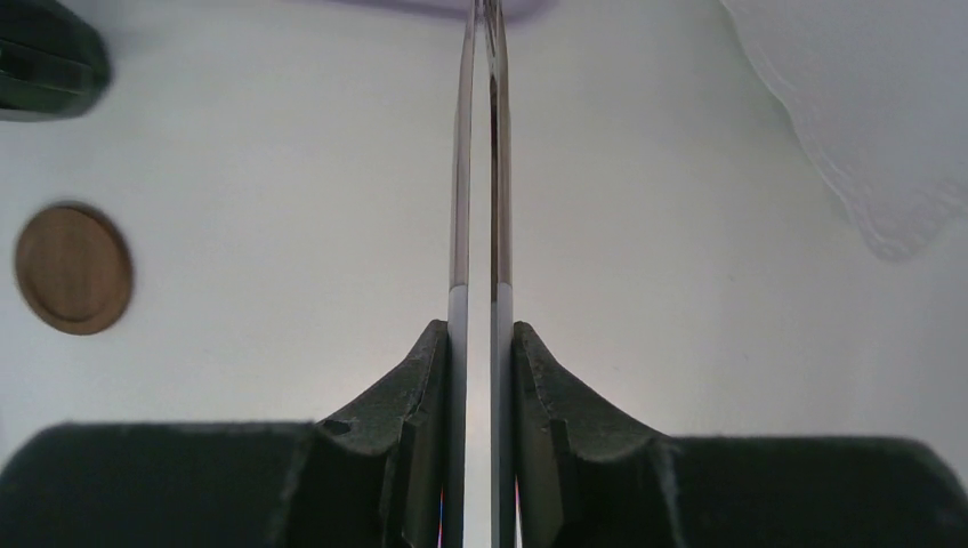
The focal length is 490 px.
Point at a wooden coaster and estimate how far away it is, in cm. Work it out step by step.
Position in the image: (72, 251)
Edges: (74, 204), (74, 333)
Size in pixels = 333 - 204 = 129 px
True size ≈ 9.0 cm
Depth = focal length × true size / size in pixels = 490 × 9.0 / 129 = 34.2 cm
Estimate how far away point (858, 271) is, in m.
0.26
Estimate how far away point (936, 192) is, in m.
0.25
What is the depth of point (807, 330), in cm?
27.1
